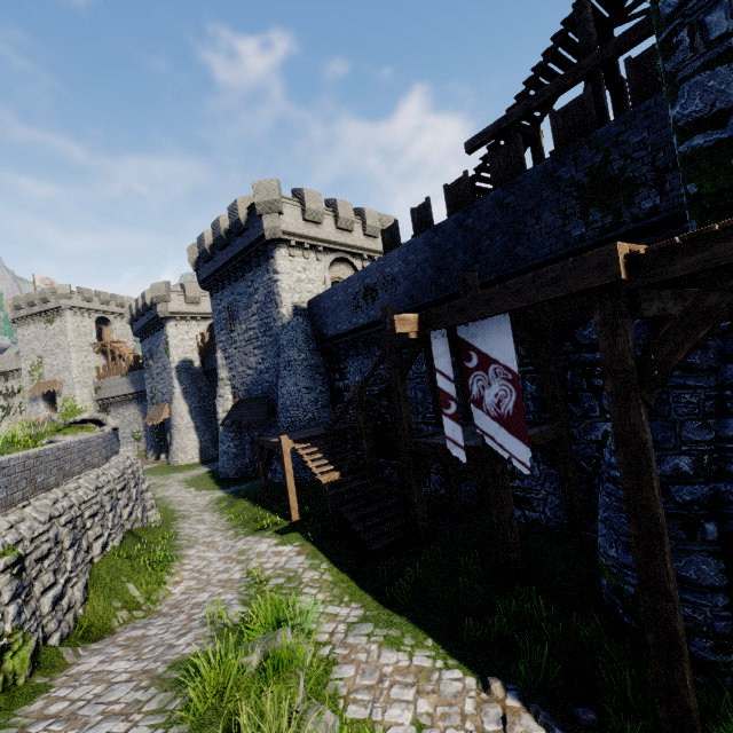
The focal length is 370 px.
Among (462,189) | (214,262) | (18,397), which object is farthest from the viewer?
(18,397)

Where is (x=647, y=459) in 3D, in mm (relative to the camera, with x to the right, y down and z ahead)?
(3291, 1092, 4289)

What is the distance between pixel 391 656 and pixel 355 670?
0.64 meters

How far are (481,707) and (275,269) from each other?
20.1 metres

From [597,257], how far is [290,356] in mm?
17409

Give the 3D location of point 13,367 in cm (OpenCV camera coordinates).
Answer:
(-5338, 9, 5538)

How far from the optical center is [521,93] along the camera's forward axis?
37.9 ft

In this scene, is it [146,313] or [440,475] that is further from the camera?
[146,313]

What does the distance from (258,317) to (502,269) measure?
1593 centimetres

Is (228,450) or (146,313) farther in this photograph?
(146,313)

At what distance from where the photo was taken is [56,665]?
21.4 ft

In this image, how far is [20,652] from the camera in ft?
19.8

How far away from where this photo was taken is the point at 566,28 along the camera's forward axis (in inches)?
410

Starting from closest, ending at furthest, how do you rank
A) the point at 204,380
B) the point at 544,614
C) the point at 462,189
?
the point at 544,614, the point at 462,189, the point at 204,380

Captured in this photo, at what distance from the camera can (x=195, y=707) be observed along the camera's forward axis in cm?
416

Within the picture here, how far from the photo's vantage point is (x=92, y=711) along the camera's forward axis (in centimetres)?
486

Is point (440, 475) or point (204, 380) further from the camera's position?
point (204, 380)

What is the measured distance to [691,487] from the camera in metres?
5.30

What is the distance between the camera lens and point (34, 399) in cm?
5084

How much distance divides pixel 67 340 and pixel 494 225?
2295 inches

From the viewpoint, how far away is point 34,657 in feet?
20.6

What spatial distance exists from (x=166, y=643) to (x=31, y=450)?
18.6 feet

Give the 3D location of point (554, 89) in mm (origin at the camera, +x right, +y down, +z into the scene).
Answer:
(5422, -7960, 10547)
